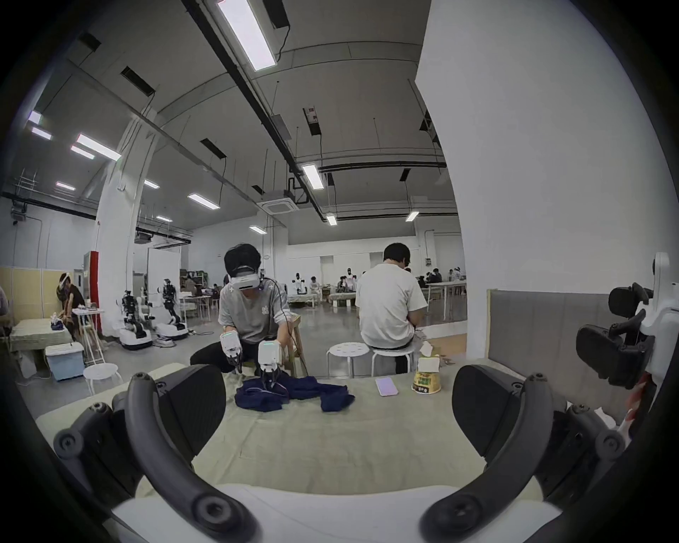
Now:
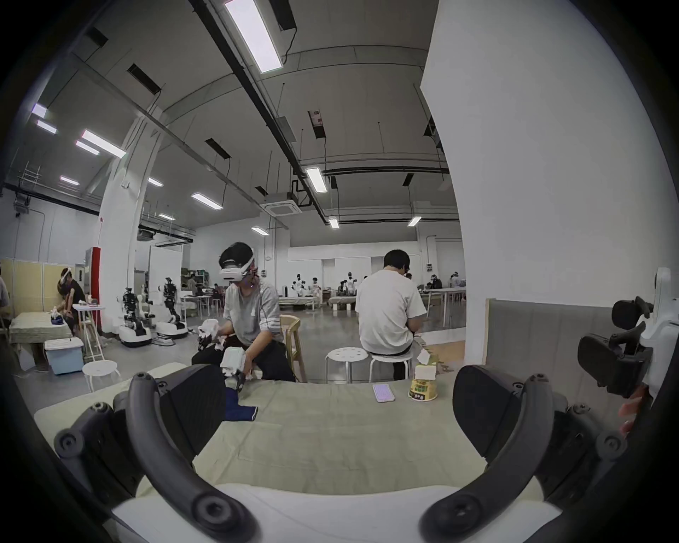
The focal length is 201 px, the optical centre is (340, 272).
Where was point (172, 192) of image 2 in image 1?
[169, 194]
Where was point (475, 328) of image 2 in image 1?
[477, 321]
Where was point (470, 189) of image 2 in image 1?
[467, 181]
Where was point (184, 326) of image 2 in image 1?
[184, 326]
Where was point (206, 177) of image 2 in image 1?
[202, 177]
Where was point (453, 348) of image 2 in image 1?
[455, 341]
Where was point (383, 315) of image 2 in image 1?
[384, 309]
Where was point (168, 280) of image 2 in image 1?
[167, 281]
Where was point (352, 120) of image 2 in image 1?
[347, 116]
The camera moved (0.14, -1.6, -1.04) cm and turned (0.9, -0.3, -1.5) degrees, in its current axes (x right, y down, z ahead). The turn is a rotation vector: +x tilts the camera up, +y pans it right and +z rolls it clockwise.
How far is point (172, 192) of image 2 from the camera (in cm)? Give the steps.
In image 1: (169, 194)
Lens distortion: too large to triangulate
Estimated depth ~ 620.5 cm
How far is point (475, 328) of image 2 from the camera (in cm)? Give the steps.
In image 1: (477, 321)
Lens distortion: too large to triangulate
Estimated depth ~ 119.8 cm
